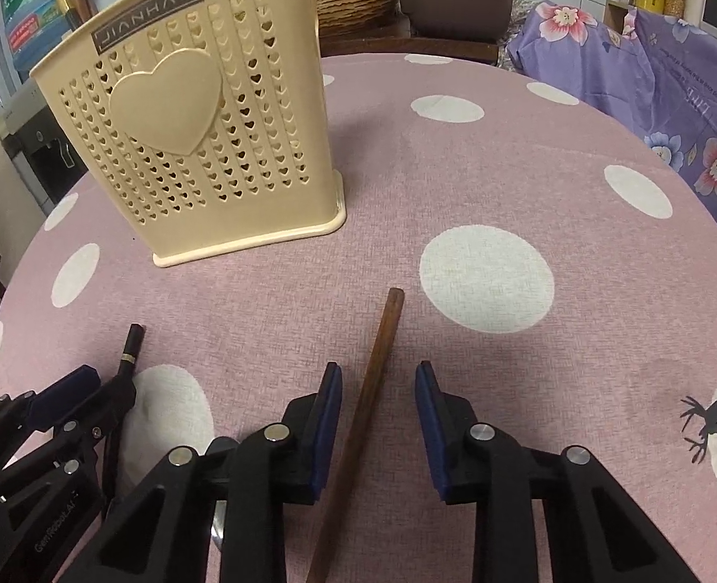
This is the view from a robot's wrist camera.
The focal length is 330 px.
(1) Find the distance between the spot at x=436, y=456 and the camera.
Solution: I'd say 7.3 centimetres.
(2) Estimate the distance between the camera and the spot at x=565, y=107.
Solution: The spot at x=565, y=107 sits about 26.9 centimetres away.
(3) Could you estimate how far the spot at x=502, y=202 is from the camera?
Solution: That's 18.3 centimetres.
(4) Is the spot at x=401, y=404 more in the foreground than the spot at x=350, y=61? Reply YES or NO.
Solution: YES
(5) Find the distance between the spot at x=403, y=302 and the camera.
Solution: I'd estimate 15.0 centimetres.
(6) Give me the depth of the spot at x=356, y=349.
Solution: Around 13.9 centimetres.
